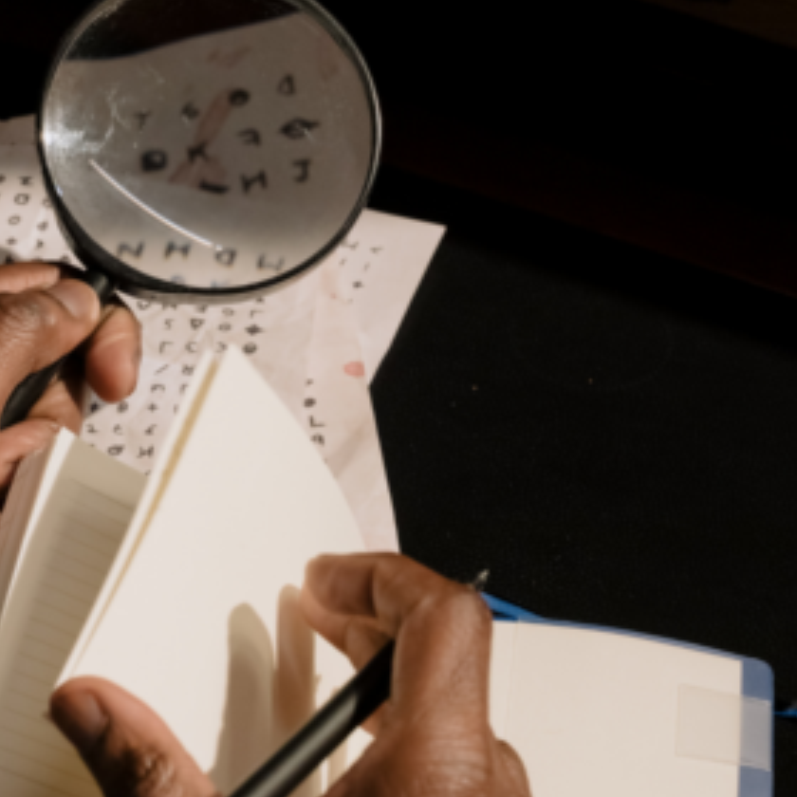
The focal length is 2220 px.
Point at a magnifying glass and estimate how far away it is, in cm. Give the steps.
Pixel: (206, 138)
Edges: (1, 422), (308, 1)
Apparent size = sqrt((308 - 1)^2 + (422 - 1)^2) = 521 px
True size ≈ 17.8 cm
Depth = focal length * true size / apparent size = 2220 * 17.8 / 521 = 75.8 cm
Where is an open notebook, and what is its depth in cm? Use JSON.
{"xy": [268, 673], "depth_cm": 64.3}
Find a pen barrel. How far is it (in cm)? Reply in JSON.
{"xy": [277, 778], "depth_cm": 58.8}
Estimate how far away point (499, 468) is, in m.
0.763
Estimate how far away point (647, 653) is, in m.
0.701
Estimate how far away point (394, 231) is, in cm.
82.7
